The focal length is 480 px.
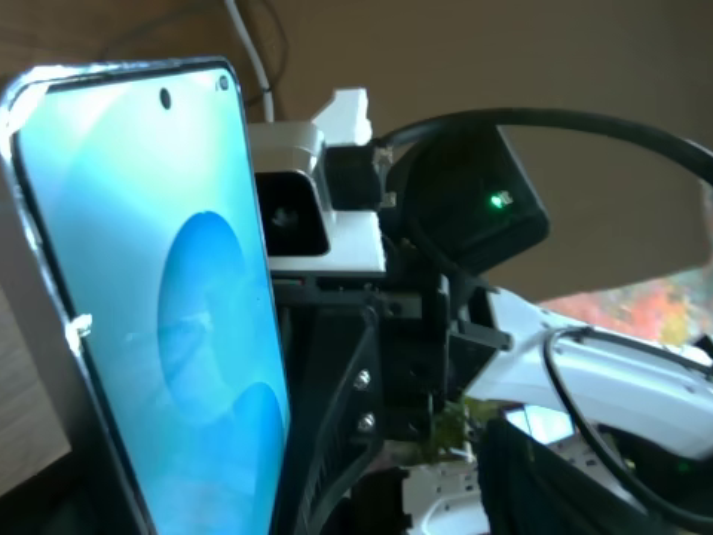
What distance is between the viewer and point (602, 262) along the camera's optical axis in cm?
90.0

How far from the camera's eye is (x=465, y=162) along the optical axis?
0.22 m

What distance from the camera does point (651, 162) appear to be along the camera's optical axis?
841 mm

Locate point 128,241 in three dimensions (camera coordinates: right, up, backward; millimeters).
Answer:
(-31, 4, -64)

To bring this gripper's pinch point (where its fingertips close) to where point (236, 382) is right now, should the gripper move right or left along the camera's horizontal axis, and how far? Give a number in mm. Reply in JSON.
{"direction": "left", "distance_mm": 17}

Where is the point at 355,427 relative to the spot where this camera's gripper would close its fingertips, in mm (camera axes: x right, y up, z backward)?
(7, -21, -72)

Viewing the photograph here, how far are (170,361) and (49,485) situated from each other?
0.02 m

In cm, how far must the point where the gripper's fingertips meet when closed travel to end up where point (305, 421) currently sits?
4.6

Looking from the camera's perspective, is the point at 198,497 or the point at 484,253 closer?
the point at 198,497

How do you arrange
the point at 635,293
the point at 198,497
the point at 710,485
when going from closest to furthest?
the point at 198,497 < the point at 710,485 < the point at 635,293

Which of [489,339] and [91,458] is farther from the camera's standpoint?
[489,339]

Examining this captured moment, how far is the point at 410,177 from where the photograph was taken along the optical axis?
9.03 inches

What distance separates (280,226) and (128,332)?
9.8 cm

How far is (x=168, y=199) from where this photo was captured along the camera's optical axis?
0.07 meters

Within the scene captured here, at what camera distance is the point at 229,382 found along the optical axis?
0.311 ft

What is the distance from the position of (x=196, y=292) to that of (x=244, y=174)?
0.03m

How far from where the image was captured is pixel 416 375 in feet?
0.64

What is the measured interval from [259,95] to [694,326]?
7.561 feet

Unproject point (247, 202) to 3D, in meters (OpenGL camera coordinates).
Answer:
(-0.024, 0.014, -0.103)

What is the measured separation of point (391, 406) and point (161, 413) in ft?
0.44

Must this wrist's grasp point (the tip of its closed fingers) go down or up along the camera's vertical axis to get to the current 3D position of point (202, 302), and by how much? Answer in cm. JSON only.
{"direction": "up", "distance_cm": 2.8}

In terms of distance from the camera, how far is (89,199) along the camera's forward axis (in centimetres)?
5.7

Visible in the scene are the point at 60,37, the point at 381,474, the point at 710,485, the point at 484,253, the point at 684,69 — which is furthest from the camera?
the point at 684,69

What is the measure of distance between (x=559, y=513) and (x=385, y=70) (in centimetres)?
89.4

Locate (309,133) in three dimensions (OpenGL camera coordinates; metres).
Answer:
(-0.014, 0.040, -0.142)

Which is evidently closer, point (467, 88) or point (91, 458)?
point (91, 458)

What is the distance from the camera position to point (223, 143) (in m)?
0.09
